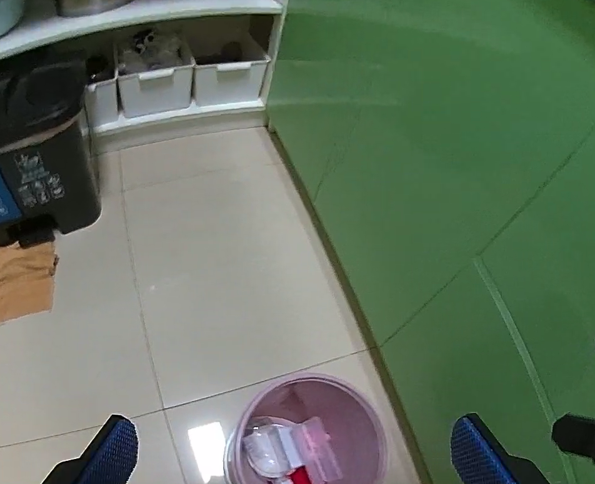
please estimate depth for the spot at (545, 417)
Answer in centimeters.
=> About 37.2 centimeters
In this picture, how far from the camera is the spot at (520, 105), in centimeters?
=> About 36.1 centimeters
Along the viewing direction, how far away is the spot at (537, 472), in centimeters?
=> About 6.8 centimeters
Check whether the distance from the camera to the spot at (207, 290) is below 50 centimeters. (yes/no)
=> No
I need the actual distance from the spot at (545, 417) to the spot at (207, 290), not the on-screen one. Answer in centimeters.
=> About 70.7 centimeters
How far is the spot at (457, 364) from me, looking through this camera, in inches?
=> About 21.2 inches
